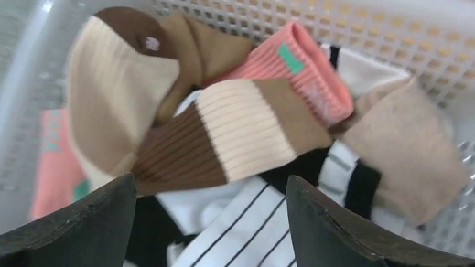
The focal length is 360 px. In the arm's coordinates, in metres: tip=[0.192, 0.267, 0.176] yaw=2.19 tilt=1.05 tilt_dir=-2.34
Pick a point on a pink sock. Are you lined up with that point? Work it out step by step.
Pink sock: at (289, 55)
Where the gripper would land if lowered vertically: (260, 188)
Offset right in the image: about 0.022 m
Offset up in the image: about 0.093 m
Image right, in the arm's axes = (cos(yaw), sin(yaw)) = (cos(2.19), sin(2.19)) = (-0.580, 0.814)
Image up, in the arm's axes = (-sin(yaw), cos(yaw)) = (-0.814, -0.580)
Move = offset right * image right + offset up * image up = 0.022 * (-0.580, 0.814) + 0.093 * (-0.814, -0.580) = (-0.088, -0.036) m
New position = tip + move = (0.192, 0.267) + (-0.088, -0.036) = (0.104, 0.231) m
Length of the move = sqrt((-0.088)^2 + (-0.036)^2) = 0.095 m
Lined up (within 0.02 m)? 0.095 >= 0.02, so no
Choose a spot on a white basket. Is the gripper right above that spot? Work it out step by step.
White basket: at (449, 39)
Where the gripper would land if lowered vertically: (260, 188)
Offset right in the image: about 0.114 m
Offset up in the image: about 0.083 m
Image right, in the arm's axes = (cos(yaw), sin(yaw)) = (cos(2.19), sin(2.19)) = (-0.580, 0.814)
Image up, in the arm's axes = (-sin(yaw), cos(yaw)) = (-0.814, -0.580)
Move = offset right * image right + offset up * image up = 0.114 * (-0.580, 0.814) + 0.083 * (-0.814, -0.580) = (-0.134, 0.045) m
New position = tip + move = (0.192, 0.267) + (-0.134, 0.045) = (0.058, 0.312) m
Length of the move = sqrt((-0.134)^2 + 0.045^2) = 0.141 m
Lined up (within 0.02 m)? 0.141 >= 0.02, so no
